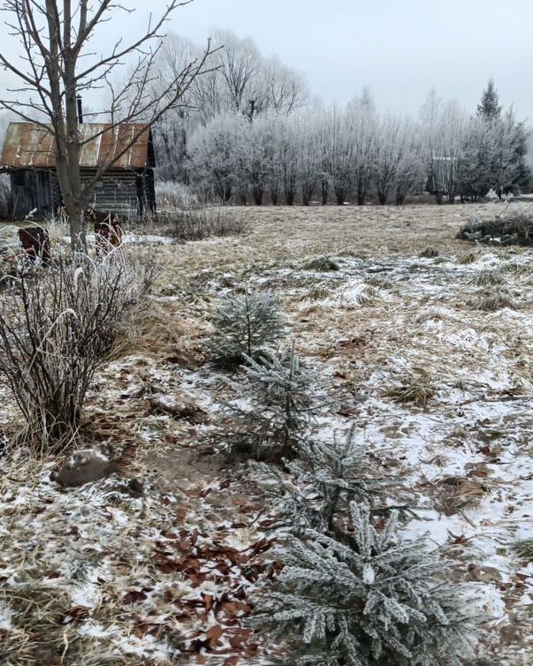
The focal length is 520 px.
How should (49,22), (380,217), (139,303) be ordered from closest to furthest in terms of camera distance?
(49,22), (139,303), (380,217)

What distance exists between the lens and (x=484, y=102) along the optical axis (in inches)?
1900

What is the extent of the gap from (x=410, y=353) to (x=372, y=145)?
30926mm

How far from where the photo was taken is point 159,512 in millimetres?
2607

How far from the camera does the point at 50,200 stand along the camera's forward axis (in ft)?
66.3

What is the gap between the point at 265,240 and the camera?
1284 centimetres

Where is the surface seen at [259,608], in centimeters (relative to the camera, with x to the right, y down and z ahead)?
(-3, 109, 203)

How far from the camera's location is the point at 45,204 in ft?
66.7

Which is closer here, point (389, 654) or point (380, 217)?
point (389, 654)

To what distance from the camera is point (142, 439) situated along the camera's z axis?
3230 millimetres

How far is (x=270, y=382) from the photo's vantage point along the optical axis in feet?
9.65

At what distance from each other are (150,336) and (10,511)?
255cm

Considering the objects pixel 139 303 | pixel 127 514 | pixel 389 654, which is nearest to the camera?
pixel 389 654

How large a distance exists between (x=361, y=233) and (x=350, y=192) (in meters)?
20.8

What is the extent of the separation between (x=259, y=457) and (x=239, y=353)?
1.28 metres

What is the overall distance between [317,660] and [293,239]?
11991 millimetres

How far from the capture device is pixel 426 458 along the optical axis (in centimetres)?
313

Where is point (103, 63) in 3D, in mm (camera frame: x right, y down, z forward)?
(-1321, -2191, 4239)

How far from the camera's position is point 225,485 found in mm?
2894

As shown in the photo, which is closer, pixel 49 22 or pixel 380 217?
pixel 49 22

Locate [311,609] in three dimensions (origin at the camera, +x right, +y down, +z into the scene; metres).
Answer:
(0.14, 0.83, 1.55)

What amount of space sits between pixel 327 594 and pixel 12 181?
2234 centimetres

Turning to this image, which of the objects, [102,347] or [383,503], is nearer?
[383,503]
